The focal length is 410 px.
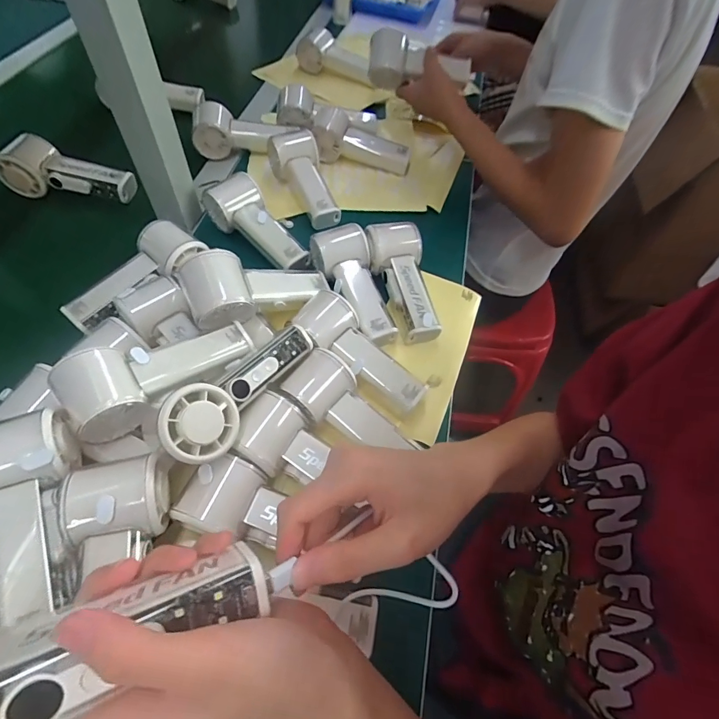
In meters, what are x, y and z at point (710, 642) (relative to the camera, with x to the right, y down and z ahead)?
(0.165, 0.133, 0.194)

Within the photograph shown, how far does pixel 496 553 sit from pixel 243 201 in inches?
19.48

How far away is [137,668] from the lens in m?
0.143

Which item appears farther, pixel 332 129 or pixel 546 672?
pixel 332 129

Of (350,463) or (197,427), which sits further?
(197,427)

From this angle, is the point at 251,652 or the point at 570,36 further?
the point at 570,36

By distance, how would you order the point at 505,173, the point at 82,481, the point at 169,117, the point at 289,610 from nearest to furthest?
the point at 289,610
the point at 82,481
the point at 169,117
the point at 505,173

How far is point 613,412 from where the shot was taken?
0.289m

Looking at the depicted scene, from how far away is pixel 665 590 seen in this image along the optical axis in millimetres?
227

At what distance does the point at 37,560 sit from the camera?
0.867 ft

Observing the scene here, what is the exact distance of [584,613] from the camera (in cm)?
27.2

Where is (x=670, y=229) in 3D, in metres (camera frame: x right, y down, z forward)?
(0.731, -0.306, 0.968)

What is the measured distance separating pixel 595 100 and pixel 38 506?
1.979 ft

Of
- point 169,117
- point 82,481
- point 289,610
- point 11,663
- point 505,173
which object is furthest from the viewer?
point 505,173

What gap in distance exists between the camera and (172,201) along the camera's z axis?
48.2 centimetres

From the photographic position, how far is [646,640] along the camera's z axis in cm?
22.9

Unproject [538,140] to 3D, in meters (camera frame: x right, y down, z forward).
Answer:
(0.246, -0.301, 0.565)

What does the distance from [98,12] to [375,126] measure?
44.5 cm

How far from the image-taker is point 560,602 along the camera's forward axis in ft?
0.978

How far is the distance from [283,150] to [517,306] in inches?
23.53

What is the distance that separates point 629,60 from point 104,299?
1.884 feet

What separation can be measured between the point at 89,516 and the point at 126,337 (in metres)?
0.162

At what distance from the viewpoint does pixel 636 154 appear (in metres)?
0.525
